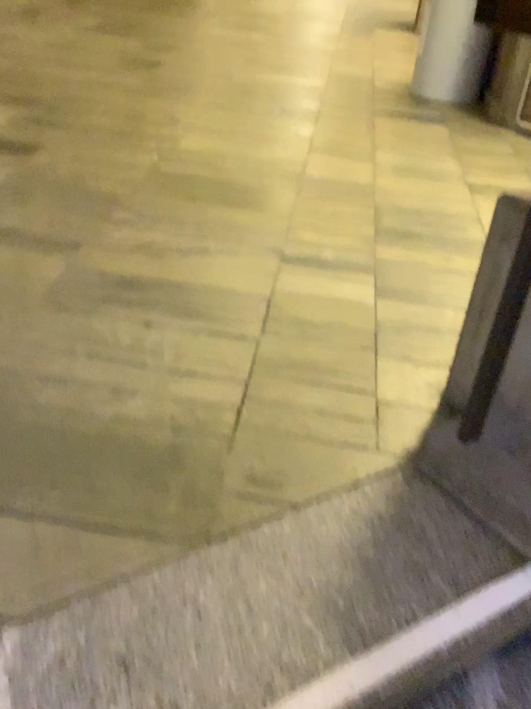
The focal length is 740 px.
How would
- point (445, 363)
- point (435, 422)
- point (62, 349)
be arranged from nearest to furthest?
1. point (435, 422)
2. point (62, 349)
3. point (445, 363)

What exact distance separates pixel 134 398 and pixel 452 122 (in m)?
3.38

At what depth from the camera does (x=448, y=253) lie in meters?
2.56

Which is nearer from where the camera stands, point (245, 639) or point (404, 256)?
point (245, 639)

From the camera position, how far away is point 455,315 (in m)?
2.18

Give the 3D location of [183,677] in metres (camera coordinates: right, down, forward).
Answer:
(-0.12, 0.46, 1.07)

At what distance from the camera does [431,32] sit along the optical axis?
473 cm

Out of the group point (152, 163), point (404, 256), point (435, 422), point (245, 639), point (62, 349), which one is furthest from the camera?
point (152, 163)

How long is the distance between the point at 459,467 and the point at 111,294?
1.05 meters

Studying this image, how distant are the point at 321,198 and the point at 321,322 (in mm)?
1038

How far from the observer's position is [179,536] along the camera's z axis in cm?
130

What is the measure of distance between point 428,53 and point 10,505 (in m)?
4.35

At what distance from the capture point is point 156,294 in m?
2.05

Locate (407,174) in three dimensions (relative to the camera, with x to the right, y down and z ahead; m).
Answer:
(0.64, -0.81, 3.33)

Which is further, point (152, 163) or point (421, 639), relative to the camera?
point (152, 163)

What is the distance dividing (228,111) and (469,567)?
3.18m

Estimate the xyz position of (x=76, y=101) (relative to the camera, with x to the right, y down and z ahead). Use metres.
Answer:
(-0.99, -1.33, 3.83)

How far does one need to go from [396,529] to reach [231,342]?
698mm

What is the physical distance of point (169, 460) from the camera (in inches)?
57.6

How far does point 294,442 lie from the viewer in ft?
5.12

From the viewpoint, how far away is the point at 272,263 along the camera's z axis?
7.64 ft

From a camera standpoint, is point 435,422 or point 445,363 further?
point 445,363

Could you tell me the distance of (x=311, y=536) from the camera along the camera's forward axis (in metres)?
1.33
